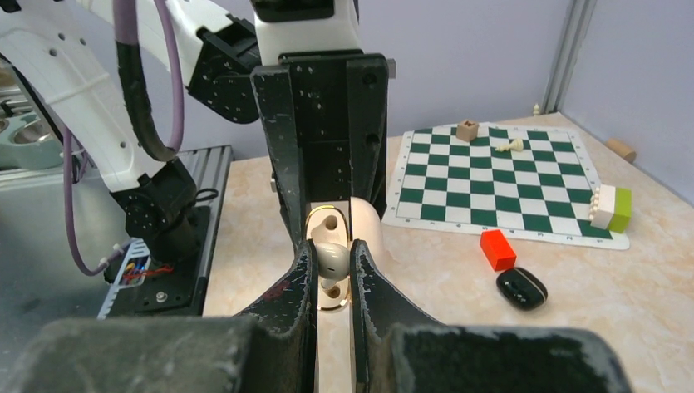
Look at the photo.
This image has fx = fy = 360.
1. Estimate how far from the lens point x=623, y=301 is. [millimetres]
About 411 millimetres
2. distance camera point x=355, y=180
[millimetres]
About 198 millimetres
3. Could you estimate how far point x=372, y=264 is from the camera, in millimetres?
About 114 millimetres
4. Give the depth of point x=442, y=264 relative to the camera. [millimetres]
About 476 millimetres
